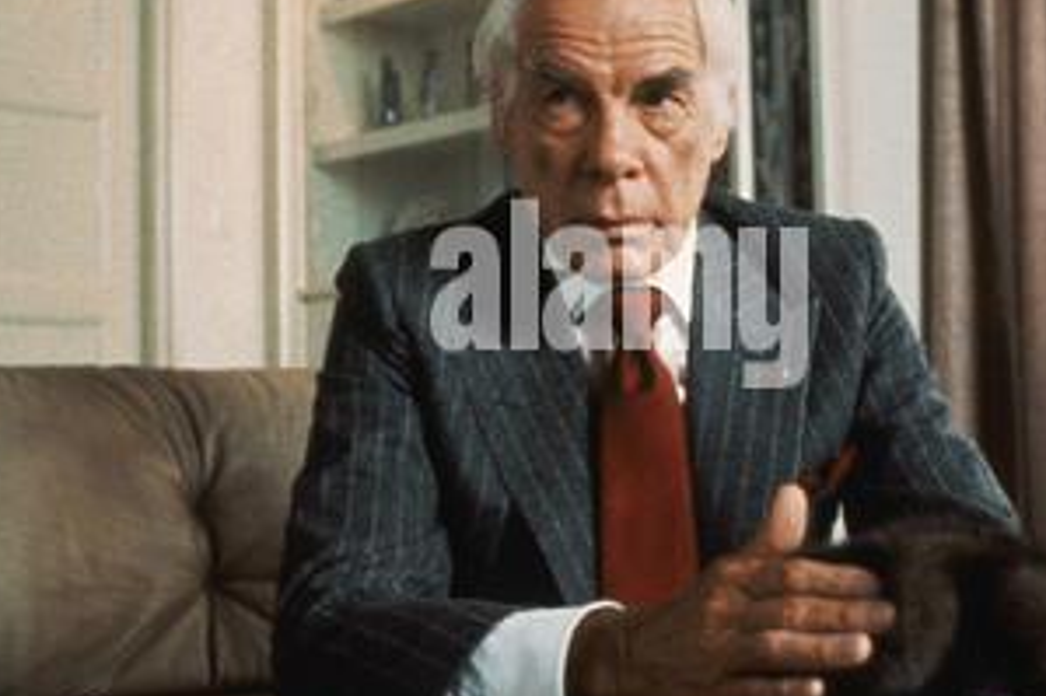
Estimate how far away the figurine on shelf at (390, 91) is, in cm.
391.4
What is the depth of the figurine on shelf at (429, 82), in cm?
382.3
